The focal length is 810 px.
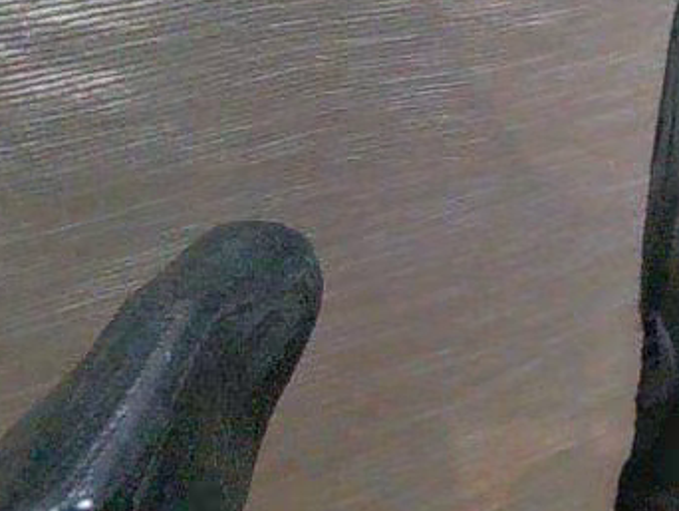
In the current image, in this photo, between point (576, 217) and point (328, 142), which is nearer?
point (328, 142)

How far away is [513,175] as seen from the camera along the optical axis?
227 mm

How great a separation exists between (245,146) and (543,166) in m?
0.092

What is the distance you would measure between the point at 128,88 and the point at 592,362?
0.202 meters

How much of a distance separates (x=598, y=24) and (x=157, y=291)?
0.547 feet

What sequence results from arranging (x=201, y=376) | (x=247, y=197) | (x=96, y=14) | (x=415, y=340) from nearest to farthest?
1. (x=201, y=376)
2. (x=96, y=14)
3. (x=247, y=197)
4. (x=415, y=340)

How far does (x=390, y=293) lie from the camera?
0.234 m

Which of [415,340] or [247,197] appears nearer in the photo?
[247,197]

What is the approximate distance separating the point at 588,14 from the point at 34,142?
0.449 feet

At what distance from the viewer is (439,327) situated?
0.251m

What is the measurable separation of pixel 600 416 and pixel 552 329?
6.4 centimetres

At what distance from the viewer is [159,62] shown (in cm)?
16.8

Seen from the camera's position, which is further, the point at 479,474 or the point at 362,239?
the point at 479,474

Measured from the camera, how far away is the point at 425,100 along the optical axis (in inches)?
7.83

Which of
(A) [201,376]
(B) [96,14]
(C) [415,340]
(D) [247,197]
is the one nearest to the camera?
(A) [201,376]

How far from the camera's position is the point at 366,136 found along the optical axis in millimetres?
198

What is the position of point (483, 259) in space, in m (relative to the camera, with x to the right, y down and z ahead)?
(0.043, 0.002, 0.242)

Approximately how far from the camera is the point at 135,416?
6.6 cm

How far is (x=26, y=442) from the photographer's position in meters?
0.066

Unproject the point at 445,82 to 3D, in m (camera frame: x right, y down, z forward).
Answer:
(0.026, -0.043, 0.199)

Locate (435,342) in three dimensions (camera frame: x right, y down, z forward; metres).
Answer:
(0.030, 0.028, 0.254)

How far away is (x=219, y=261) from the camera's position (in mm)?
88
